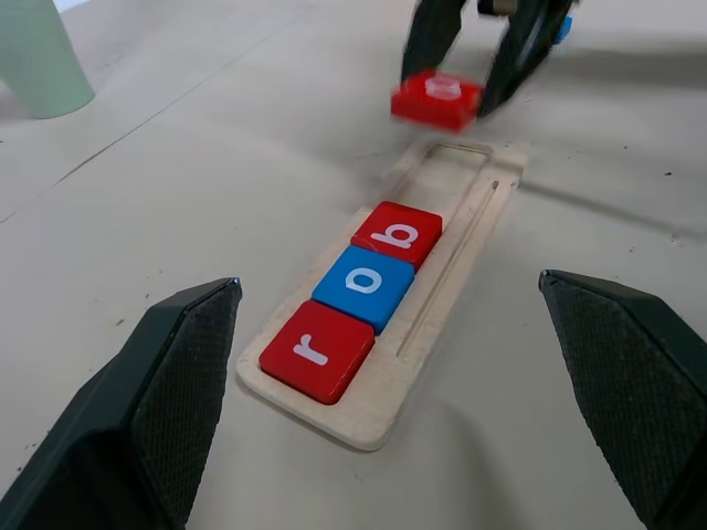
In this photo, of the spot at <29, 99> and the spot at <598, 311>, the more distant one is the spot at <29, 99>.
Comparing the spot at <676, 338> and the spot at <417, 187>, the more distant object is the spot at <417, 187>.
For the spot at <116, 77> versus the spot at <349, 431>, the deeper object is the spot at <116, 77>.
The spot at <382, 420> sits 135 millimeters from the camera.
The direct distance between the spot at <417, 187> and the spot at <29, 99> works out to 310 millimeters.
